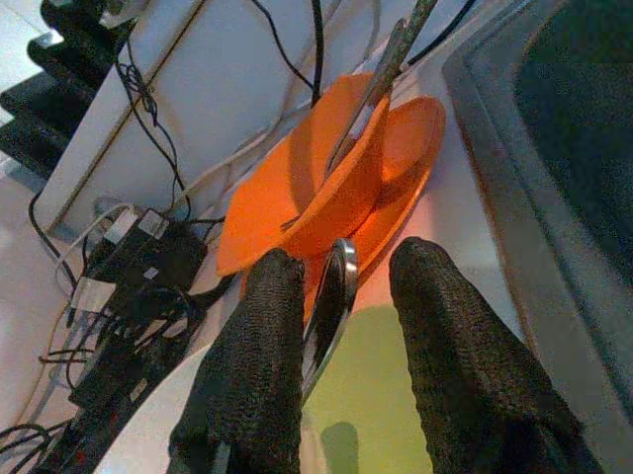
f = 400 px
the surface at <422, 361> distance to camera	7.9 cm
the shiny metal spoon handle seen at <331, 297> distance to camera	10.2 cm
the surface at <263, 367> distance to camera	6.3 cm
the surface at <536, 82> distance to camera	26.4 cm
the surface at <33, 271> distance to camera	59.5 cm
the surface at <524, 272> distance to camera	16.5 cm
